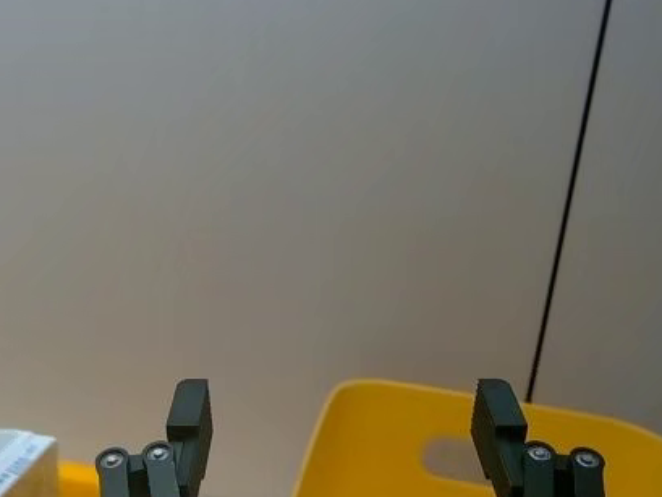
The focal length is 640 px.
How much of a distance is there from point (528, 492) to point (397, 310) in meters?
0.276

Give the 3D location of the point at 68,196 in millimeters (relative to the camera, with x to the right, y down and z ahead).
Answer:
(-170, -34, 407)

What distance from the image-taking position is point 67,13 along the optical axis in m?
0.386

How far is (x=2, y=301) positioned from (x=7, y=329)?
0.020 meters

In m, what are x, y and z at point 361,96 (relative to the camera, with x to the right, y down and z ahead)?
(0.018, -0.093, 0.393)

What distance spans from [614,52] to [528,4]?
0.058 meters

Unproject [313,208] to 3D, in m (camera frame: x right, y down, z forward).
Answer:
(-0.012, -0.025, 0.406)

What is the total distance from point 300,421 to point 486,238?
17.5 centimetres

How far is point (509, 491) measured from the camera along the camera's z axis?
14.6cm

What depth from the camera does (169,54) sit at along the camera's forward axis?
0.390 meters

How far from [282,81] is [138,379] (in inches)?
8.70

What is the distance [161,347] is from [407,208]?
0.188 meters

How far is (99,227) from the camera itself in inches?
16.14

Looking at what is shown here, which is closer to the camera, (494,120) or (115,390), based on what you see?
(494,120)

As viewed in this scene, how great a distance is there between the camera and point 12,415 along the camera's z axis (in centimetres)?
43.8

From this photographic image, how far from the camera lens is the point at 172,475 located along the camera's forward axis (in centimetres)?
14.1

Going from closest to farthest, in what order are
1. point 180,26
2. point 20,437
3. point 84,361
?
point 20,437 → point 180,26 → point 84,361

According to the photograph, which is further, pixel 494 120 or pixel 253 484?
pixel 253 484

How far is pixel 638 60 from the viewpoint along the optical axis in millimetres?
384

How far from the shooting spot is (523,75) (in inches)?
15.30

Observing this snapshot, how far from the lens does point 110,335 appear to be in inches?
16.69

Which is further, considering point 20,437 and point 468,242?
point 468,242

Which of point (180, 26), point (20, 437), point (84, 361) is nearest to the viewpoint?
point (20, 437)
